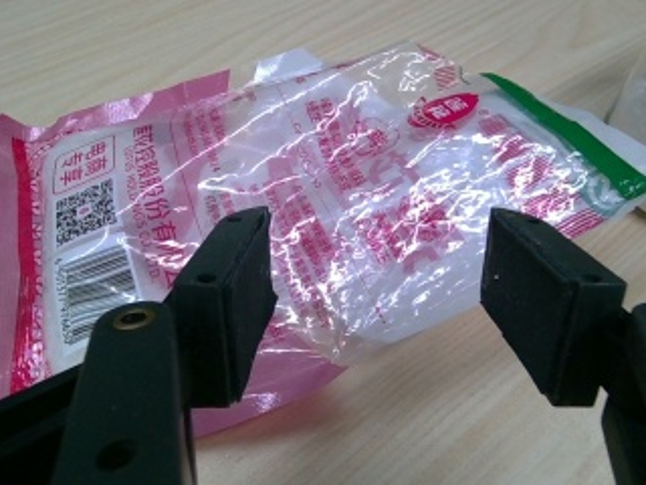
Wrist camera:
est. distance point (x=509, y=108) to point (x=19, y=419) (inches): 6.8
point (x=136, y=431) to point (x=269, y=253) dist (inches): 2.2
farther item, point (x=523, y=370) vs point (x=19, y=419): point (x=523, y=370)
